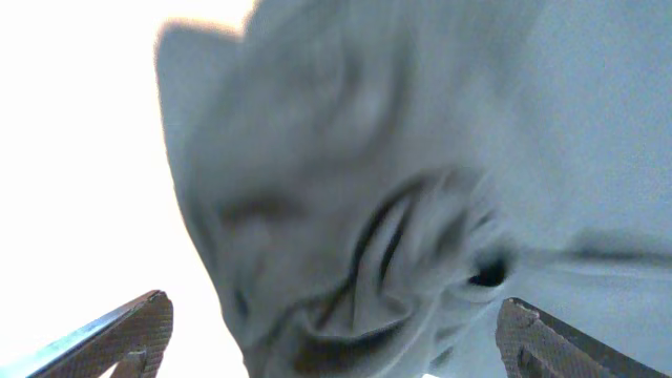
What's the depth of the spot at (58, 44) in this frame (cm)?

The depth is 20.9 cm.

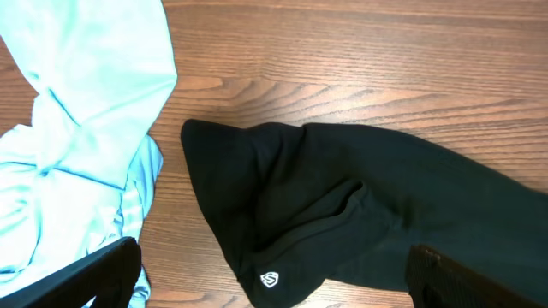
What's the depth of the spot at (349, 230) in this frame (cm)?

The depth is 34.1 cm.

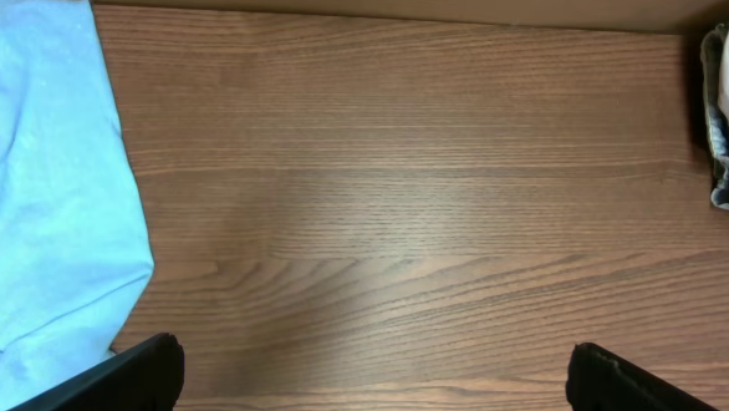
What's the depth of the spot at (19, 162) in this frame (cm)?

The depth is 37.5 cm.

